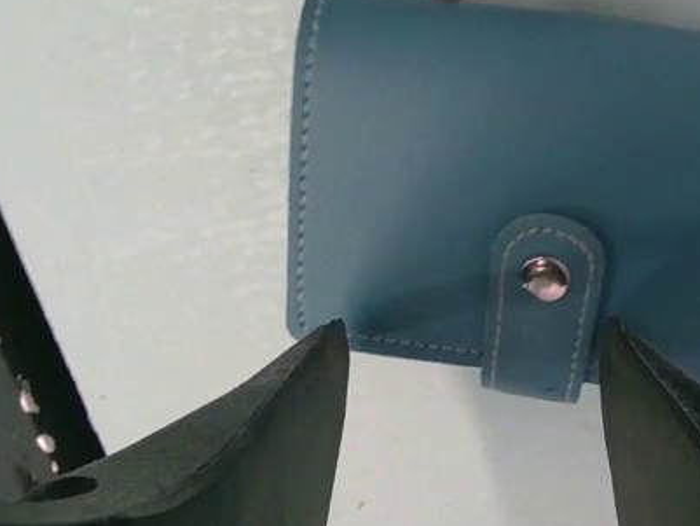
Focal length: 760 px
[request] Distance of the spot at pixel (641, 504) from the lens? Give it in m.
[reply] about 0.107 metres
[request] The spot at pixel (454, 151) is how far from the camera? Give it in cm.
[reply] about 13.8 centimetres
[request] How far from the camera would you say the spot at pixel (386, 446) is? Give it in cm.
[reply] about 19.4 centimetres
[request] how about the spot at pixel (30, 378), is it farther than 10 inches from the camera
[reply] no
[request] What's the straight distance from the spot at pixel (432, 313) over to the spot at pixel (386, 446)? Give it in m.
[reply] about 0.057 metres
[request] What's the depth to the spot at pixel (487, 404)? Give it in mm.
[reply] about 181 millimetres
